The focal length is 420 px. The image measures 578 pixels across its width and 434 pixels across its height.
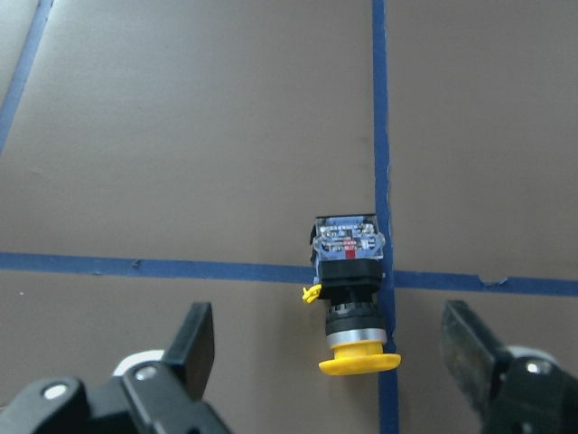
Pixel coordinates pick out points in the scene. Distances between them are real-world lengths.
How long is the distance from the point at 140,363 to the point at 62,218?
6.53 inches

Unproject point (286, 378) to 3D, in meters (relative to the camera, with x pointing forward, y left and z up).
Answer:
(0.216, 0.005, -0.083)

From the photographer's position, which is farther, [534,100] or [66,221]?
[534,100]

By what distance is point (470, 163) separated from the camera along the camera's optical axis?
0.27 m

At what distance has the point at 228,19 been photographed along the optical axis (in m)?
0.30

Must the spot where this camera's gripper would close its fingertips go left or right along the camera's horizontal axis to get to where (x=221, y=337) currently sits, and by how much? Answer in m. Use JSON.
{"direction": "left", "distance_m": 0.051}

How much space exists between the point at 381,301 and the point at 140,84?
0.673 feet

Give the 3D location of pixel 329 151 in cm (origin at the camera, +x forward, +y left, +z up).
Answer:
(26.6, -2.1, 4.0)

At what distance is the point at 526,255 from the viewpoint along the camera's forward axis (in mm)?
247

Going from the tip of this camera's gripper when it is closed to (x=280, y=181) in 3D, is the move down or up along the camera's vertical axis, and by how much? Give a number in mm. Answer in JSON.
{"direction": "up", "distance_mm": 59}

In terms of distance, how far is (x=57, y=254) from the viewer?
23.3cm

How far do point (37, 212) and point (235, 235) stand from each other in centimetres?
11.4

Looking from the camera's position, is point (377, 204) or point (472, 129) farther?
point (472, 129)

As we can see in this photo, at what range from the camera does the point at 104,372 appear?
0.21 metres

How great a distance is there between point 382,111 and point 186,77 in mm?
132

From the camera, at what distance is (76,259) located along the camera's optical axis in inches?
9.16

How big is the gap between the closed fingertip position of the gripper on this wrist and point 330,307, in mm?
72

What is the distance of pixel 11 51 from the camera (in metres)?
0.28

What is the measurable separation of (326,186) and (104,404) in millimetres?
182

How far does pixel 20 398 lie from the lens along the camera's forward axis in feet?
0.31

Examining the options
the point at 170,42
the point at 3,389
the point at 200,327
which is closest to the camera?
the point at 200,327

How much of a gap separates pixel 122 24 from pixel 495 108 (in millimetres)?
263

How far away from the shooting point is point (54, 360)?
0.700ft

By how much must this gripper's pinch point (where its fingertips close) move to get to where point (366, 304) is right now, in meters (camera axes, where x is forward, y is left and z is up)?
(0.046, -0.022, -0.004)

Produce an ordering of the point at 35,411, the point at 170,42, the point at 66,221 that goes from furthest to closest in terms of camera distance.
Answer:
the point at 170,42 > the point at 66,221 > the point at 35,411

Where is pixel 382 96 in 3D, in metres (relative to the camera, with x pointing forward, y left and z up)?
(0.284, -0.058, 0.080)
